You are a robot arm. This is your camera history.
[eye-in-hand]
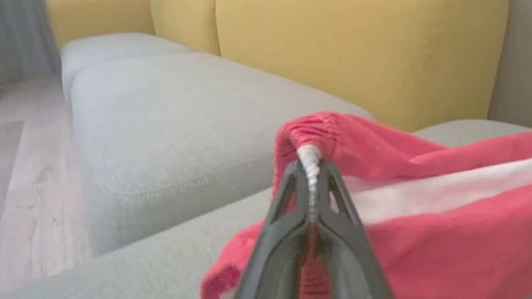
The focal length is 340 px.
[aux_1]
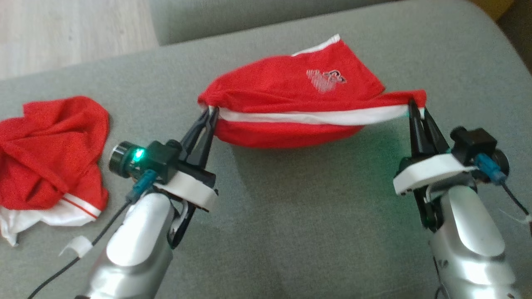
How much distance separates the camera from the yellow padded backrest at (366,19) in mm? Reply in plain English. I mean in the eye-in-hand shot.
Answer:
729 millimeters from the camera.
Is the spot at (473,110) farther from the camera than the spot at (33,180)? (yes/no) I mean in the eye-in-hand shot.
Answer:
No.
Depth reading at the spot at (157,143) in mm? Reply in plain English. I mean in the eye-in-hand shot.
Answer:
The spot at (157,143) sits about 581 millimeters away.
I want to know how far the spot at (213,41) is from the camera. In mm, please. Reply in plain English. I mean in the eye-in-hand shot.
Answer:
The depth is 1566 millimeters.
